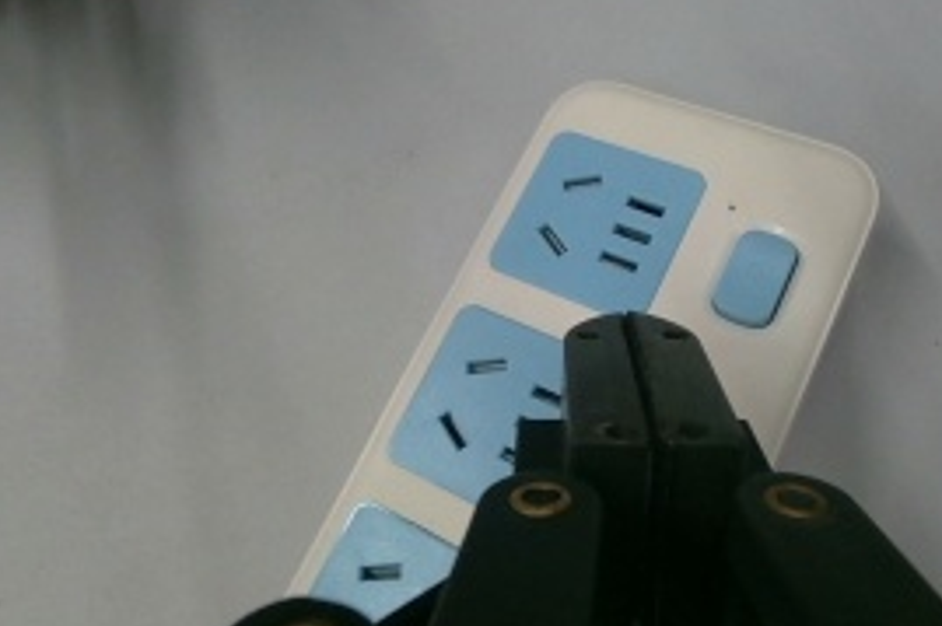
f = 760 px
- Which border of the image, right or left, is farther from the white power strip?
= left
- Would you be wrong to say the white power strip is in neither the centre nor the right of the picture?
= yes
